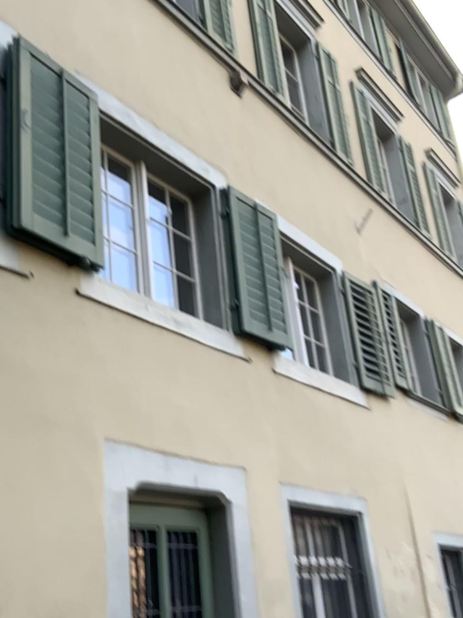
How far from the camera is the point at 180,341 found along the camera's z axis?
496cm

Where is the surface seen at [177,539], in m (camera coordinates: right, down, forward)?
(-0.34, 1.42, 4.64)

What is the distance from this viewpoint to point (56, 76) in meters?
4.53

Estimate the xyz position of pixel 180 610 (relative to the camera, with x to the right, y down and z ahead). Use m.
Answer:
(-0.31, 1.80, 4.49)

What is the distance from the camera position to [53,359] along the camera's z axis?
3.93 metres

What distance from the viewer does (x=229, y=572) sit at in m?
4.78

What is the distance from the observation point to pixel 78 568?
3.64 metres

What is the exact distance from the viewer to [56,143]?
4.37 metres

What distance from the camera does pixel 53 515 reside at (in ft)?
11.8

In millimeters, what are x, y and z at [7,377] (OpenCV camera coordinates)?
(-1085, 329, 3633)

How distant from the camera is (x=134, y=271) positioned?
189 inches

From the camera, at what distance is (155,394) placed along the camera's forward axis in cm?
458
